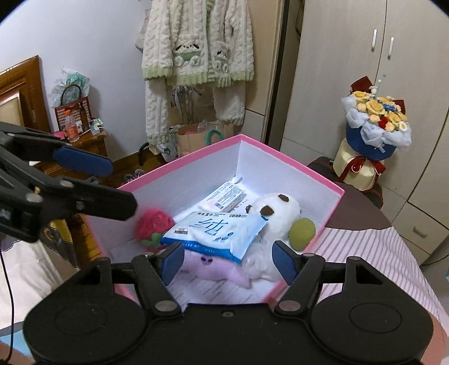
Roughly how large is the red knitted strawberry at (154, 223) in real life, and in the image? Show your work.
Physical size ≈ 5.5 cm
Edge pixels: (142, 244), (163, 210)
Size in the image = sqrt((163 - 142)^2 + (244 - 210)^2) = 40 px
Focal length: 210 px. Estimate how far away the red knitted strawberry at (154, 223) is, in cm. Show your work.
Depth = focal length * physical size / size in the image = 210 * 5.5 / 40 = 28.9 cm
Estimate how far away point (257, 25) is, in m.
0.792
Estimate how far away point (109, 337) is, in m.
0.039
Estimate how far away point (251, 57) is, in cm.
85.8
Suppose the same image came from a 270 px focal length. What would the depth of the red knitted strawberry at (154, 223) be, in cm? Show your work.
Depth = focal length * physical size / size in the image = 270 * 5.5 / 40 = 37.1 cm
